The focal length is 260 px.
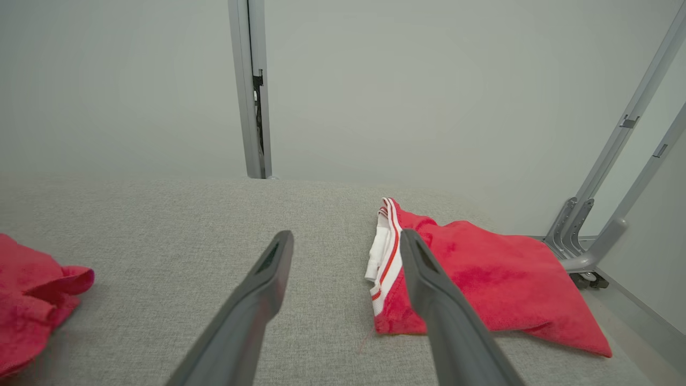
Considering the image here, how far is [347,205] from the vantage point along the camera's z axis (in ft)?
1.092

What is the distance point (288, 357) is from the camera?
0.547 feet

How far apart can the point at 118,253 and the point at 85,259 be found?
0.089 ft

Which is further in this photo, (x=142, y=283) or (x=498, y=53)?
(x=498, y=53)

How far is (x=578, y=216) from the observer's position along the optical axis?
2.638 ft

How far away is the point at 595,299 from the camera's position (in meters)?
0.700

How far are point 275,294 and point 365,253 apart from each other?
0.584 ft

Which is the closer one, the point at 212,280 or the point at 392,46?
the point at 212,280

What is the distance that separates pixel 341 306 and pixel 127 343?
14.5 cm

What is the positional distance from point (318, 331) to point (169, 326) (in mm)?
104

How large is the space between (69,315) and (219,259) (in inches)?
4.24

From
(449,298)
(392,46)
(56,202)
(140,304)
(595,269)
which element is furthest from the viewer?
(595,269)

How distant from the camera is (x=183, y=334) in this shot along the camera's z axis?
17.6 cm

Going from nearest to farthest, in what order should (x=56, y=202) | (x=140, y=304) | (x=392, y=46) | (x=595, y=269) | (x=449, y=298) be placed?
1. (x=449, y=298)
2. (x=140, y=304)
3. (x=56, y=202)
4. (x=392, y=46)
5. (x=595, y=269)

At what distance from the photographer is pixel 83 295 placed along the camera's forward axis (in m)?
0.195

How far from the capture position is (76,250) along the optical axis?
0.238m

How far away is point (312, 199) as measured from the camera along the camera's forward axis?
345mm

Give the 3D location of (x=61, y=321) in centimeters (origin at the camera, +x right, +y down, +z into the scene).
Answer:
(-19.8, 9.1, 17.3)

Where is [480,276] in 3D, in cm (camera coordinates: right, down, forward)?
(11.7, 7.2, 22.3)

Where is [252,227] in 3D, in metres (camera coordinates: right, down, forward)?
(-0.098, 0.038, 0.284)

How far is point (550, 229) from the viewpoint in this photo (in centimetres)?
85.0

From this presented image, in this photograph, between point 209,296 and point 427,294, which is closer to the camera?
point 427,294

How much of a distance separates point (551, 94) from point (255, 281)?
2.592 ft
